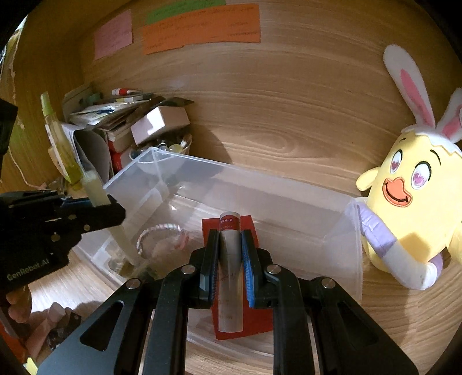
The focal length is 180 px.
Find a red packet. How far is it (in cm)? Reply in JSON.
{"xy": [257, 320], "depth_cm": 12.3}
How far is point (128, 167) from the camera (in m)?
0.191
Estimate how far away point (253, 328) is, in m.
0.118
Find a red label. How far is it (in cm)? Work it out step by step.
Location: (228, 221)
Edge pixels: (219, 223), (239, 222)
Apparent span = √((239 − 219)² + (223 − 222)²) = 20 px
Real span ≈ 1.4 cm
Distance from the camera = focal length × real span / apparent span = 180 × 1.4 / 20 = 12.6 cm
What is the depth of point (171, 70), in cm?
24.0
